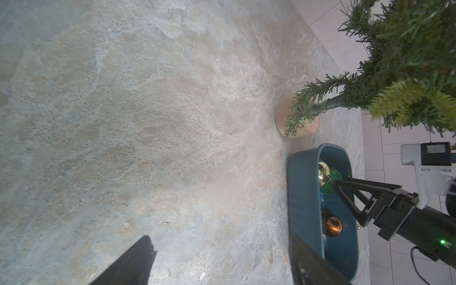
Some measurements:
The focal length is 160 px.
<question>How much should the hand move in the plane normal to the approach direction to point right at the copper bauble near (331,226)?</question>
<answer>24.2 cm right / 20.8 cm down.</answer>
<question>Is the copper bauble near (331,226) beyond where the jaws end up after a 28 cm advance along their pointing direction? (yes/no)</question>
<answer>No.</answer>
